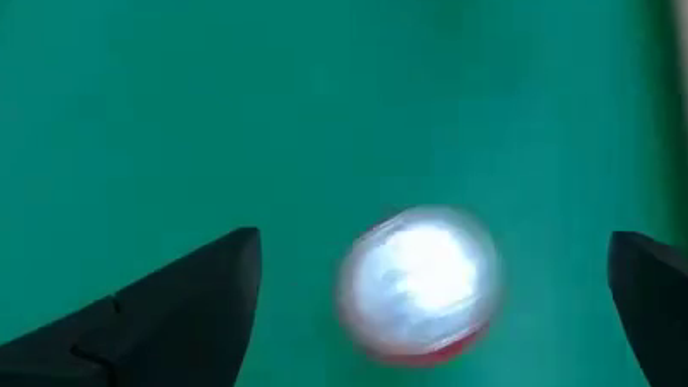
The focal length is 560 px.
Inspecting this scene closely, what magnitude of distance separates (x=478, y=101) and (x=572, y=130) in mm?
64

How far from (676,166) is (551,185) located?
8.3 centimetres

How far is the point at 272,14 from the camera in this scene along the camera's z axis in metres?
0.388

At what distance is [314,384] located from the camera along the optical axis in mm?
321

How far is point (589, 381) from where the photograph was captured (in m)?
0.307

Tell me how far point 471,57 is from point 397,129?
0.074 meters

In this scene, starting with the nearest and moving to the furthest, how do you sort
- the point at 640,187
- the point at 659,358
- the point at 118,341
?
1. the point at 118,341
2. the point at 659,358
3. the point at 640,187

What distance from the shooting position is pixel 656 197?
331 millimetres

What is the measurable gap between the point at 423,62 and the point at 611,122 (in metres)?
0.131

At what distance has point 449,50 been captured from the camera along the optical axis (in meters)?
0.370

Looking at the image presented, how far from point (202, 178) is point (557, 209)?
0.733 ft

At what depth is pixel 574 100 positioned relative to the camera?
0.353m

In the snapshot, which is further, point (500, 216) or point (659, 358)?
point (500, 216)

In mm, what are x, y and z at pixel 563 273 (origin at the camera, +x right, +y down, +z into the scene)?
(132, 47, 324)

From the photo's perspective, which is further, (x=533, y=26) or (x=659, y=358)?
(x=533, y=26)

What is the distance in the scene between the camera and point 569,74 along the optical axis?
0.359 meters

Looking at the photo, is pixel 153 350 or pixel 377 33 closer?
pixel 153 350

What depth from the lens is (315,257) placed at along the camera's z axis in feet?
1.113

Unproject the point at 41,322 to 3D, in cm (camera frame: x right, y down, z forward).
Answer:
(-17.7, 7.5, 34.3)

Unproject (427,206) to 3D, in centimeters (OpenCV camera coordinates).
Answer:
(5.2, 0.7, 34.2)

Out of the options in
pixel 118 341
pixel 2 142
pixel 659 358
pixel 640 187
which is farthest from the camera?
pixel 2 142

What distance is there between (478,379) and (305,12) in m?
0.265

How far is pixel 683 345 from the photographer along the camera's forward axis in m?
0.081
